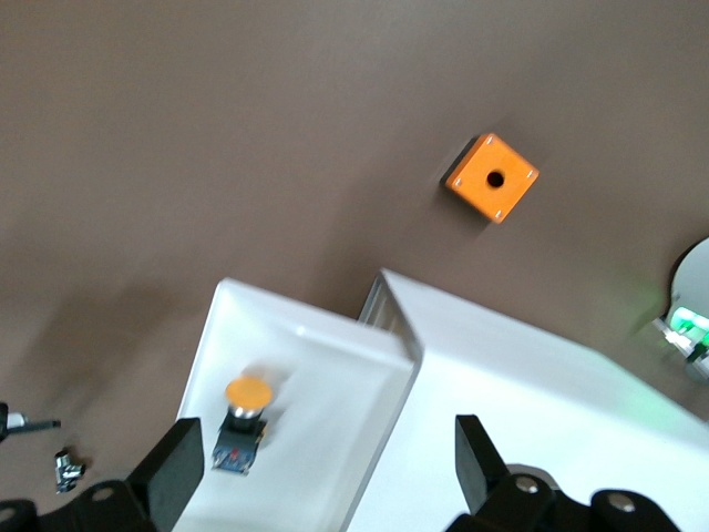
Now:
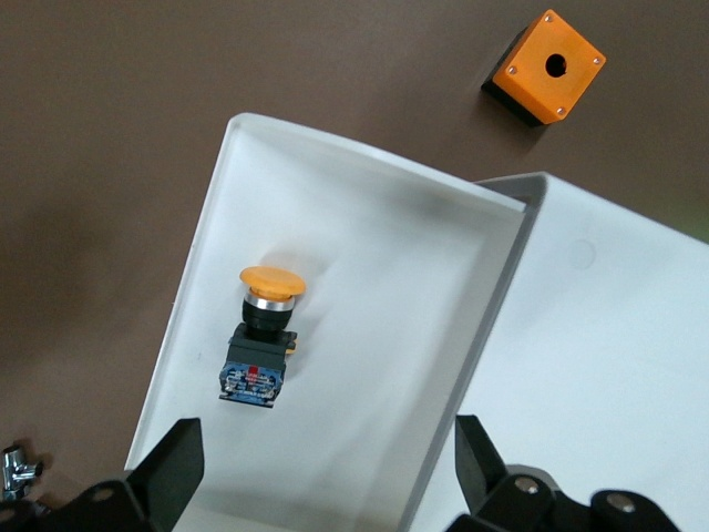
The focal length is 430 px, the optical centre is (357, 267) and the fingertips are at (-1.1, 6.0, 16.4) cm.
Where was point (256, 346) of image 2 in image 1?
[236, 436]
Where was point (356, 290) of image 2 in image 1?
[309, 392]
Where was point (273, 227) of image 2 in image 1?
[249, 351]
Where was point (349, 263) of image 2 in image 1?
[304, 374]
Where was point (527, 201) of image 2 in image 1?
[416, 360]
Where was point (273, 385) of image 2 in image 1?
[248, 460]
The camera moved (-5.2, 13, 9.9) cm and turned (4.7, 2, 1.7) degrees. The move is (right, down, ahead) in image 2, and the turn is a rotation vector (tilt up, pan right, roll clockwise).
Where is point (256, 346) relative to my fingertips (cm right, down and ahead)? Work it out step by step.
Same point in image 1: (236, 436)
Lens distortion: small
With the camera's turn undone = (236, 436) rotated by (-4.7, -2, -1.7) degrees = (221, 484)
Parallax in y = 484 - 346 = 138 px
Pixels from centre = 484 - 267 = 217 px
Depth = (focal length * move down - pixels from centre * move ahead) / parallax = (430 * 13 - 217 * 9.9) / 138 = (5590 - 2148.3) / 138 = 3441.7 / 138 = 24.9 cm
Right of the camera = (x - centre x) * depth / focal length = (256 - 357) * 24.9 / 430 = -5.8 cm
Down from the camera = (y - centre y) * depth / focal length = (346 - 267) * 24.9 / 430 = 4.6 cm
From the fingertips = (right, down, depth) - fingertips = (-5.8, 4.6, 24.9) - (-1.1, 6.0, 16.4) = (-4.7, -1.4, 8.5) cm
Between the fingers? no
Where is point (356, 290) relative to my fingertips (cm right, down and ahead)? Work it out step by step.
Same point in image 1: (309, 392)
Lens distortion: small
With the camera's turn undone = (309, 392) rotated by (-4.7, -2, -1.7) degrees = (297, 434)
Parallax in y = 434 - 290 = 144 px
Pixels from centre = 434 - 267 = 167 px
Depth = (focal length * move down - pixels from centre * move ahead) / parallax = (430 * 13 - 167 * 9.9) / 144 = (5590 - 1653.3) / 144 = 3936.7 / 144 = 27.3 cm
Right of the camera = (x - centre x) * depth / focal length = (356 - 357) * 27.3 / 430 = -0.1 cm
Down from the camera = (y - centre y) * depth / focal length = (290 - 267) * 27.3 / 430 = 1.5 cm
From the fingertips = (right, down, depth) - fingertips = (-0.1, 1.5, 27.3) - (-1.1, 6.0, 16.4) = (1.0, -4.5, 10.9) cm
Between the fingers? no
